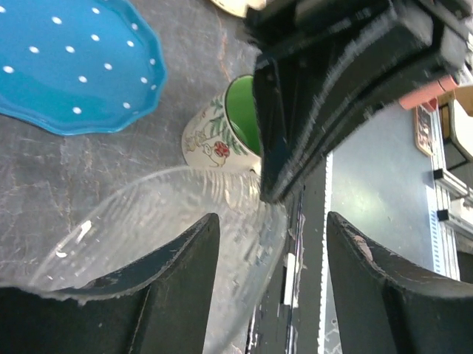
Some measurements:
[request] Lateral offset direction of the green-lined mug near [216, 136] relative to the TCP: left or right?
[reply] Left.
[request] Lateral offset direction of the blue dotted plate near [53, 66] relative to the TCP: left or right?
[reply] Left.
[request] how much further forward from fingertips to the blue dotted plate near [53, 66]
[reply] 21.3 cm.
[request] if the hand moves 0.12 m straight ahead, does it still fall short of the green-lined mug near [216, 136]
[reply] Yes.
